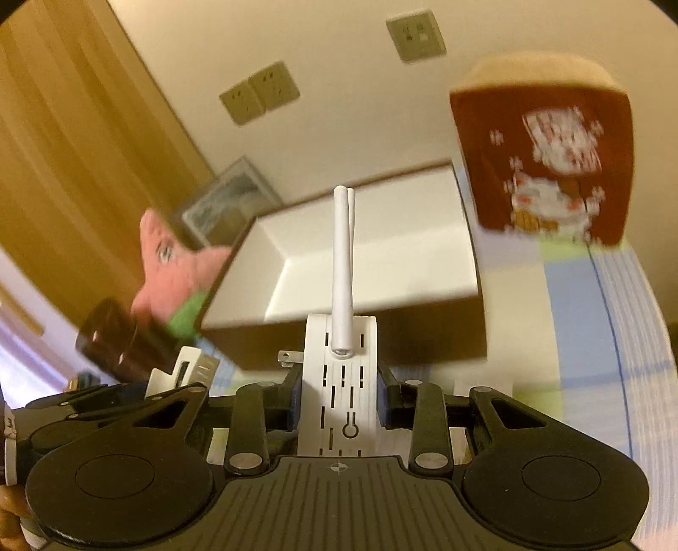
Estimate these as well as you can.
the surface at column 501, row 60 camera distance:
11.8 inches
lens-to-surface at column 272, row 134 distance:
24.1 inches
the surface at column 312, row 297 depth (from camera):
19.6 inches
